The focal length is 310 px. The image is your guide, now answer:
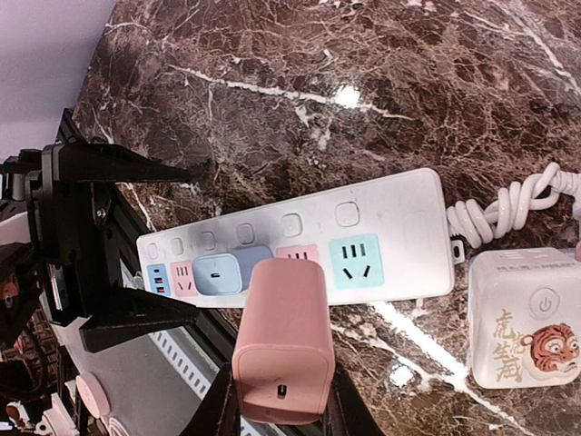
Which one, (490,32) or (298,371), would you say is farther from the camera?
(490,32)

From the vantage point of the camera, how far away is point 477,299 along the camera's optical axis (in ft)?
0.405

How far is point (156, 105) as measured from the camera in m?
0.337

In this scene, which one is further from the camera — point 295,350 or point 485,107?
point 485,107

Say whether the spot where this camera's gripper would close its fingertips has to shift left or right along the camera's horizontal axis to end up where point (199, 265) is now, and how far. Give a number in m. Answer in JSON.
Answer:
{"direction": "left", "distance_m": 0.057}

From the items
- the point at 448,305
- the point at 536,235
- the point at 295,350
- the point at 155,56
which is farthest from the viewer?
the point at 155,56

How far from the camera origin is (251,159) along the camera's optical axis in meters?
0.269

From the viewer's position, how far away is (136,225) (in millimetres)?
366

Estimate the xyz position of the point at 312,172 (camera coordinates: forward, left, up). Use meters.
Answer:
(0.239, -0.024, 0.036)

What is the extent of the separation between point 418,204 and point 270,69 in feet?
0.568

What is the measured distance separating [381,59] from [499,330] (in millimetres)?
194

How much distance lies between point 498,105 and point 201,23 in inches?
11.97

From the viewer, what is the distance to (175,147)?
0.321 m

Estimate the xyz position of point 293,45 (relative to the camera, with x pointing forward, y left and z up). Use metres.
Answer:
(0.240, -0.010, 0.149)

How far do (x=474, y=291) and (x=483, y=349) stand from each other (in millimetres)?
34

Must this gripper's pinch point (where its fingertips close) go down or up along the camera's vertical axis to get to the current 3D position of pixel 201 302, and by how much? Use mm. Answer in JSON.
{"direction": "down", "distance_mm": 24}

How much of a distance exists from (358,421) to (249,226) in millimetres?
186

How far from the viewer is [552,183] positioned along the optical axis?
0.451 ft

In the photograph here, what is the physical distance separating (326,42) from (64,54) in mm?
509

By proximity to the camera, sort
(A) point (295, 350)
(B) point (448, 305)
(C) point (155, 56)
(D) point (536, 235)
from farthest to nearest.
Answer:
(C) point (155, 56) > (B) point (448, 305) > (D) point (536, 235) > (A) point (295, 350)

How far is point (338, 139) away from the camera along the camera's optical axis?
0.227 m

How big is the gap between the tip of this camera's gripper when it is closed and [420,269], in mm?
117

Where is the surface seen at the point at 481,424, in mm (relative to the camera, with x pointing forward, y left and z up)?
(174, -158, -163)

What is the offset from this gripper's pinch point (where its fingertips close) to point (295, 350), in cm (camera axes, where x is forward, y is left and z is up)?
(-2.1, -0.3, 1.9)

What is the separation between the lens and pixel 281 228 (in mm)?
222

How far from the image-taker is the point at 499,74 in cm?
16.0

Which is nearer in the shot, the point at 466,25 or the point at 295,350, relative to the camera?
the point at 295,350
